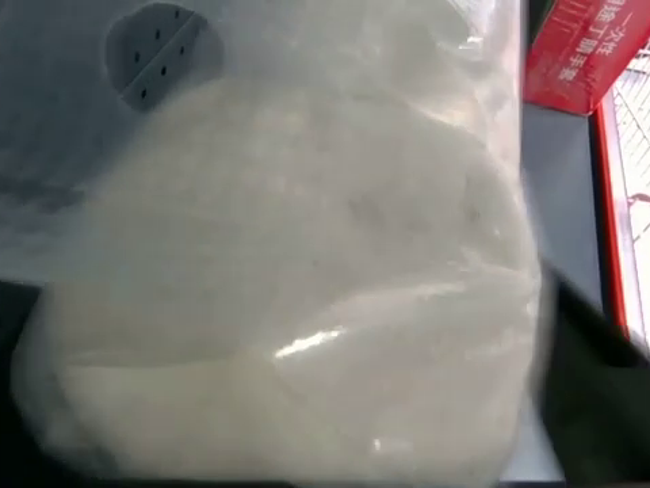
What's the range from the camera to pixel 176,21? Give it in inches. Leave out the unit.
11.4
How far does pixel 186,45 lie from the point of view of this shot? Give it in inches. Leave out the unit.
12.0
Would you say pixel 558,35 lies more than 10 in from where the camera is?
yes
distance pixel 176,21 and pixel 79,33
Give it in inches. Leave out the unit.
3.6
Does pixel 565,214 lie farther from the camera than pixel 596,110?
no
